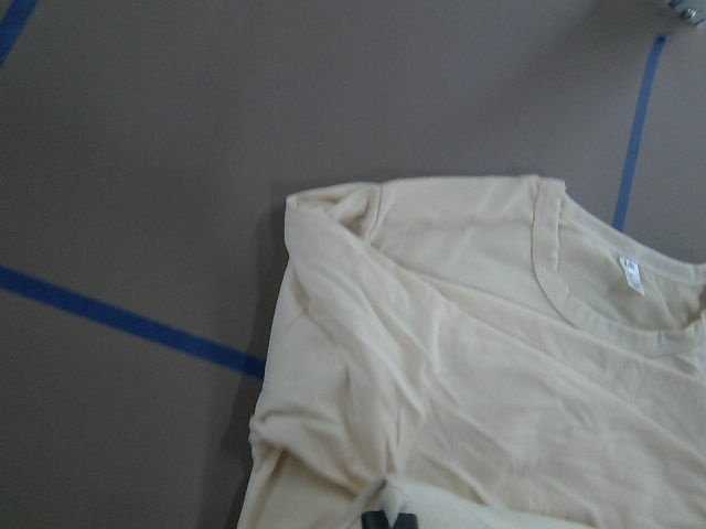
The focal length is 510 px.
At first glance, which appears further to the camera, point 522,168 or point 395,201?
point 522,168

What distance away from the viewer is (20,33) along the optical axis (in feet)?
0.88

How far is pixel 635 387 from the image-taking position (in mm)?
360

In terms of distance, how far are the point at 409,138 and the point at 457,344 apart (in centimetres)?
13.6

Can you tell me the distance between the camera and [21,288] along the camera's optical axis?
0.25 meters

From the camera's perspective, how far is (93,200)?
0.27 metres

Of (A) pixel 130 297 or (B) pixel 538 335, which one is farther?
(B) pixel 538 335

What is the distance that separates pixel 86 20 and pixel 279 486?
0.902ft

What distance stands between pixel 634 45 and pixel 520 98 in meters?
0.13

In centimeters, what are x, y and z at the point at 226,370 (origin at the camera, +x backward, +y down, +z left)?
(-27.7, 5.6, 6.9)

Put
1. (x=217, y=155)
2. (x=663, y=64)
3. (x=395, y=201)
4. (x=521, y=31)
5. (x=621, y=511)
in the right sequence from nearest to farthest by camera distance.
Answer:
(x=217, y=155)
(x=395, y=201)
(x=621, y=511)
(x=521, y=31)
(x=663, y=64)

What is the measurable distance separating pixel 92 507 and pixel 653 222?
0.41 metres

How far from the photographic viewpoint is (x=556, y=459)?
32.9 cm

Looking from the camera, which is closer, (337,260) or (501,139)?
(337,260)

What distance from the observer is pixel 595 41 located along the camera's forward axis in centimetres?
39.9

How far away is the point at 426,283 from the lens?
1.044 ft

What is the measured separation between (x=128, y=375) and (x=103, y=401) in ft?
0.06

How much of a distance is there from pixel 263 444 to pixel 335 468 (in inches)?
1.60

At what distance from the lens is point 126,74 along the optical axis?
11.12 inches

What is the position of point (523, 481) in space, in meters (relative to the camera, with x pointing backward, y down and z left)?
(-0.319, 0.133, -0.106)

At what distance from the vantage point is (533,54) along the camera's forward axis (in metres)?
0.38

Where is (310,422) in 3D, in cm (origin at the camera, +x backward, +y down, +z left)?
(-26.9, 8.1, 2.3)

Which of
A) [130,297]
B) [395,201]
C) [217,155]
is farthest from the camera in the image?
[395,201]
